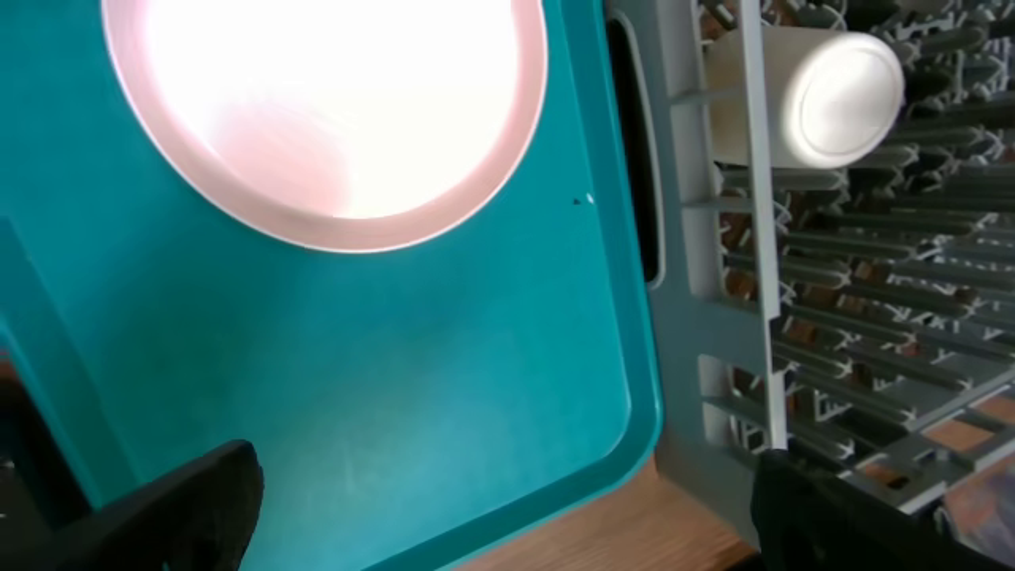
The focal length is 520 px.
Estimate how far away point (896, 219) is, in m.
0.347
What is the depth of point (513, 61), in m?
0.267
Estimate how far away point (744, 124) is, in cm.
23.1
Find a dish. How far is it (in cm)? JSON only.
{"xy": [325, 111], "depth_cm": 24.5}
